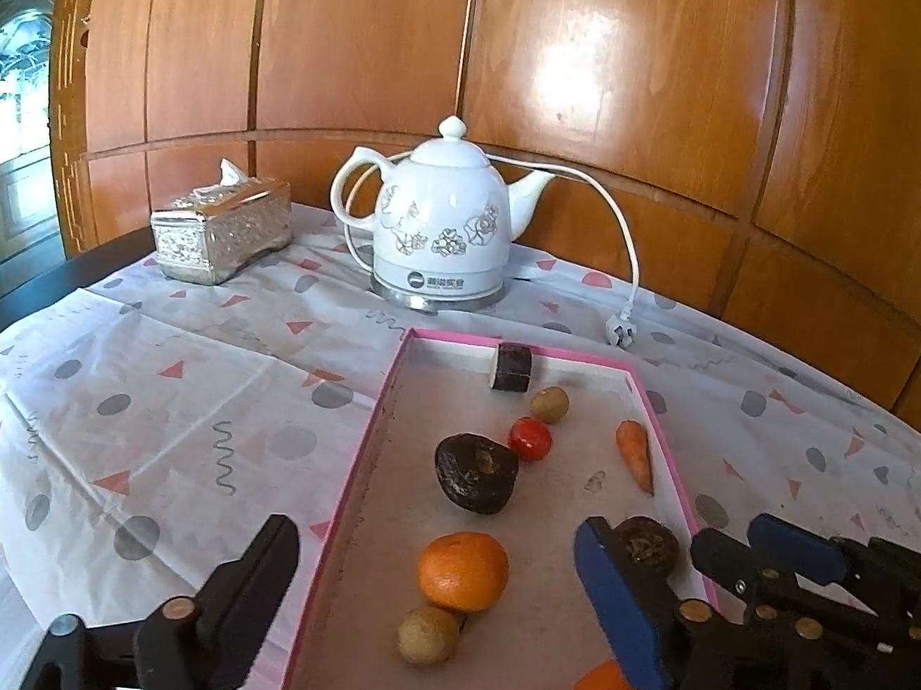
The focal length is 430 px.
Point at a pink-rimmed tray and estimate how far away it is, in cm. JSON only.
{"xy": [382, 404], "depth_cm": 26.5}
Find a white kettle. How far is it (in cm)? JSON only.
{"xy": [442, 227], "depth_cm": 37.6}
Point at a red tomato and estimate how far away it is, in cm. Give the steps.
Location: (529, 438)
Endpoints: (514, 423), (547, 455)
Apparent size = √((547 - 514)² + (455 - 423)²) = 46 px
Real size ≈ 2.8 cm
Distance from the camera = focal length × real size / apparent size = 430 × 2.8 / 46 = 26.2 cm
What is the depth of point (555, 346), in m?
0.365
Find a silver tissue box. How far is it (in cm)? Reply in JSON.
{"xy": [220, 227], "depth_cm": 42.2}
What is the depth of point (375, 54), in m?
0.448
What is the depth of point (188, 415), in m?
0.272
